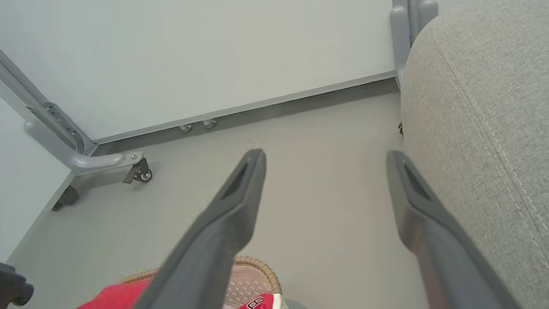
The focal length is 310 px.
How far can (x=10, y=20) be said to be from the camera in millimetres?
746

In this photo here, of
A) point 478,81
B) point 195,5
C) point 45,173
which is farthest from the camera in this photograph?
point 45,173

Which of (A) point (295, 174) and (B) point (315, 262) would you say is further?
(A) point (295, 174)

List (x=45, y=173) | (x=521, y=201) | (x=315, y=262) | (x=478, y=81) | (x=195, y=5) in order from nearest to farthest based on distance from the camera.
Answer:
(x=521, y=201), (x=478, y=81), (x=315, y=262), (x=195, y=5), (x=45, y=173)

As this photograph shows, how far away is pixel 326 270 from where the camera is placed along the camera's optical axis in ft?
1.762

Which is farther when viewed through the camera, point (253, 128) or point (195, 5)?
point (253, 128)

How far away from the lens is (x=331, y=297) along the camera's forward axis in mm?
504

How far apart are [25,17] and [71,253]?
56.9 cm

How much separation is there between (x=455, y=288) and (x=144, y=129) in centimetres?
100.2

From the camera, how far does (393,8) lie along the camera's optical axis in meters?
0.623

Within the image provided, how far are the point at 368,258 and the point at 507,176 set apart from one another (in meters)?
0.370

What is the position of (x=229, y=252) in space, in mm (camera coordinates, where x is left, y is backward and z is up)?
(11, -83, -25)

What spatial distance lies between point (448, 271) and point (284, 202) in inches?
24.24

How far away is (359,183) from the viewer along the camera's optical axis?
634 millimetres

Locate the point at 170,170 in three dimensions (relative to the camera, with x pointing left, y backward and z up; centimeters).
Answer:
(28.8, -90.0, -4.3)

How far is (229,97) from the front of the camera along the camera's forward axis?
845 millimetres

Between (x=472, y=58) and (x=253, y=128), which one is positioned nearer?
(x=472, y=58)

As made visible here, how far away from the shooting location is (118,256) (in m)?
0.746

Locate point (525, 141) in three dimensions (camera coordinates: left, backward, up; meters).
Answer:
(-0.174, -0.190, 0.008)

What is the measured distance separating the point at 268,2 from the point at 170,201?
0.538 metres

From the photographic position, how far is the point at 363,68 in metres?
0.738

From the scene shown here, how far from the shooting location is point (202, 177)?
830 millimetres

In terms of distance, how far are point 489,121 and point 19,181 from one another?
95.1 cm
